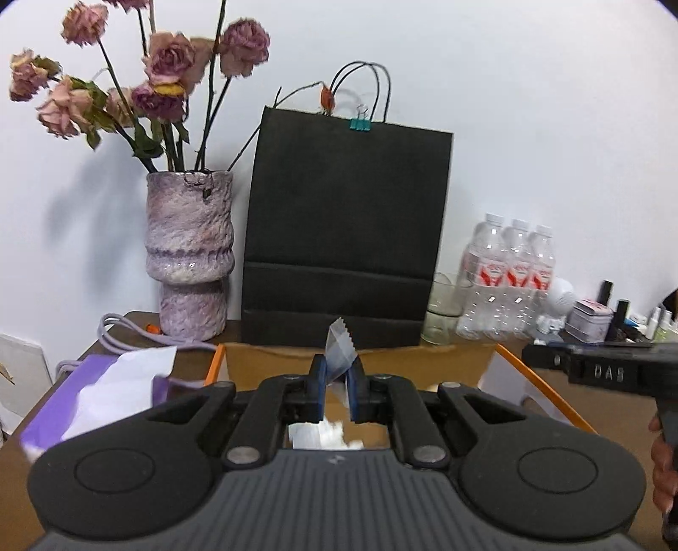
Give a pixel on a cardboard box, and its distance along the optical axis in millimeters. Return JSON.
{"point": [487, 360], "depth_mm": 366}

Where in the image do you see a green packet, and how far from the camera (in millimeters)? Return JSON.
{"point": null, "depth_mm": null}

